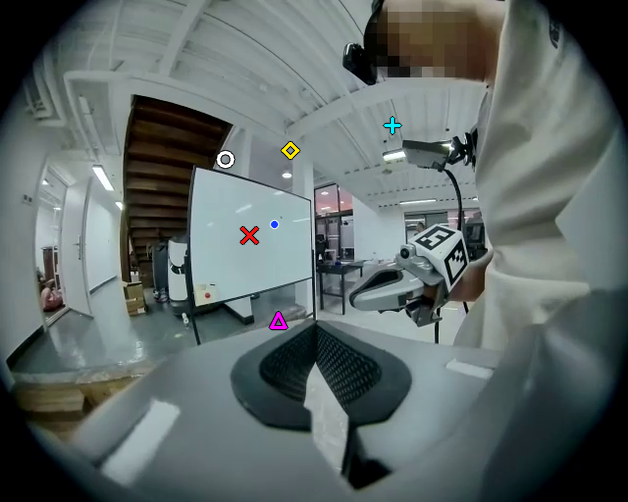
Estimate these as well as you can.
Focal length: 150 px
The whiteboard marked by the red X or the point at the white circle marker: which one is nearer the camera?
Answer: The whiteboard marked by the red X
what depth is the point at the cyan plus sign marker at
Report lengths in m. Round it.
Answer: Approximately 1.7 meters
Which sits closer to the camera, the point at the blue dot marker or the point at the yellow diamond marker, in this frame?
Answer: The point at the blue dot marker
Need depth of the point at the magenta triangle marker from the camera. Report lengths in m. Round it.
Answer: Approximately 1.7 meters
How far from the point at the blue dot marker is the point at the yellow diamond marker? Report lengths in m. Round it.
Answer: Approximately 1.5 meters
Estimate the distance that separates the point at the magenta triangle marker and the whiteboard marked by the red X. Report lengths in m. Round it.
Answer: Approximately 1.1 meters
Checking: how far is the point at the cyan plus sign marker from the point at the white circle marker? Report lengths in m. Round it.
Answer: Approximately 2.6 meters
